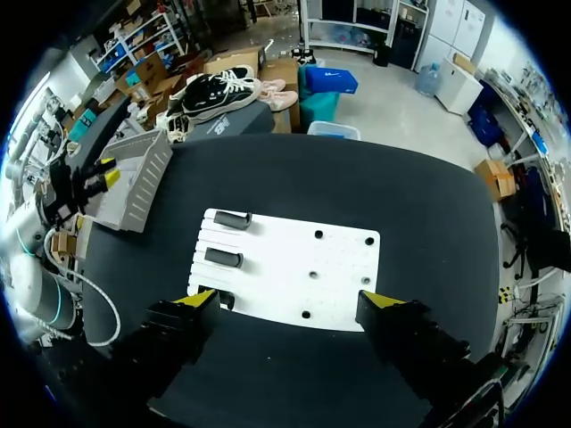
Hey, how wide's the board at x=294, y=267? A rough figure will do. Write numbers in words. -> Sixteen centimetres.
If I'm looking through this camera, how far away is the board at x=294, y=267? A rough figure will do. Write numbers in words. -> Twenty-seven centimetres.
